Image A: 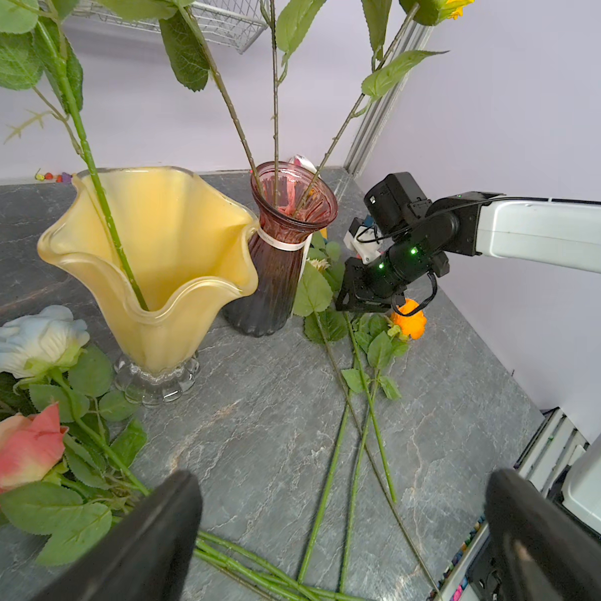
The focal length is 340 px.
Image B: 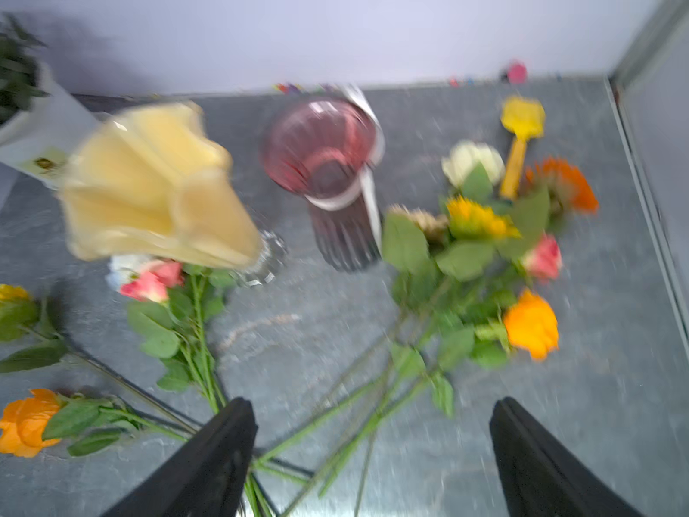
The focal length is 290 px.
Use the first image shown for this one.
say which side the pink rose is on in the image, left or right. left
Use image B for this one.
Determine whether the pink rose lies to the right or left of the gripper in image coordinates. right
